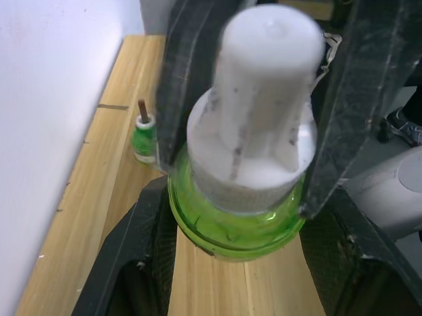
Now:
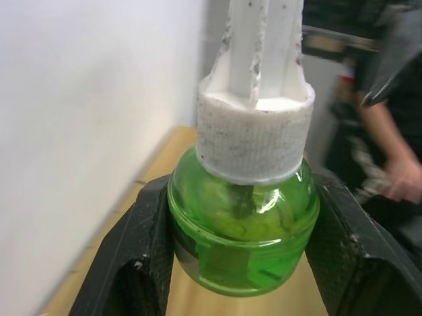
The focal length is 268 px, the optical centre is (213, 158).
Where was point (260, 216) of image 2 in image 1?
moved
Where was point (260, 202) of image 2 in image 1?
moved
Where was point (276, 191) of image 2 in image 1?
moved
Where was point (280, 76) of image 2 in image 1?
moved
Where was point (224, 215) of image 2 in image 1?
moved
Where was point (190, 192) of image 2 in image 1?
moved
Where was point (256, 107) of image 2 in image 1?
moved
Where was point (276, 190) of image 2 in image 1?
moved
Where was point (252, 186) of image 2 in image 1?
moved
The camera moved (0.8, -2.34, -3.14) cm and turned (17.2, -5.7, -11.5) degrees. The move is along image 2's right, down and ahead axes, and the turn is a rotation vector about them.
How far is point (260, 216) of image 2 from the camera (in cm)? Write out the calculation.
In image 1: it moved, so can't triangulate
Depth ~ 6.2 cm
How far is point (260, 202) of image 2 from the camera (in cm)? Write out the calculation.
In image 1: it moved, so can't triangulate
Depth ~ 6.1 cm
